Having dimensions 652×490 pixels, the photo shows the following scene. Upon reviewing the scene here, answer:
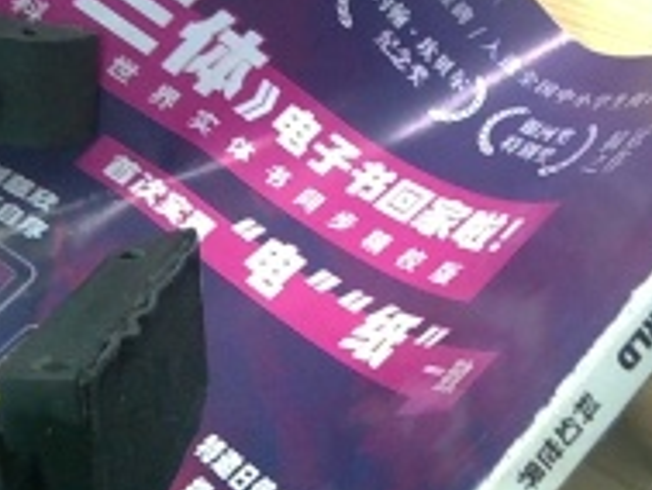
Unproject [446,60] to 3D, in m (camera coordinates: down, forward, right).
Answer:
(-0.038, 0.153, 0.025)

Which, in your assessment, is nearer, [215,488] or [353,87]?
[215,488]

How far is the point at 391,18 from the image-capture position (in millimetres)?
149

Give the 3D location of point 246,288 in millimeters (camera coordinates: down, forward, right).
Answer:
(8, 145, -15)

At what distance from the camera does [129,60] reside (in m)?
0.148

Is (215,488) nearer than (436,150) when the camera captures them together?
Yes

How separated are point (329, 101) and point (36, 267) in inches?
2.77

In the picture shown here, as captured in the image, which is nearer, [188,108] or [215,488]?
[215,488]

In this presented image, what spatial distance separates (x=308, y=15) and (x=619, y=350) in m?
0.103

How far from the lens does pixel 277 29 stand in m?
0.148

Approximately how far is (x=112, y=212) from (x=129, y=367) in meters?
0.096

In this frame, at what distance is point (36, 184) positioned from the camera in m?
0.160

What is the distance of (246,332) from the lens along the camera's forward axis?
13.9cm

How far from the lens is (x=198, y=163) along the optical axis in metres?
0.160

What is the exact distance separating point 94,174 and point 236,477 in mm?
73

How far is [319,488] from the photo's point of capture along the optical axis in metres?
0.117

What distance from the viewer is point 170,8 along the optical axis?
14.4 centimetres

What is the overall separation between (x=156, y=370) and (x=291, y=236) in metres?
0.073

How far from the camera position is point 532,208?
12.7 cm

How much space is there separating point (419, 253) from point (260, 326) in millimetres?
32

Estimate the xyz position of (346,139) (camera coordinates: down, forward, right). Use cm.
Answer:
(-2.2, 15.6, 0.5)
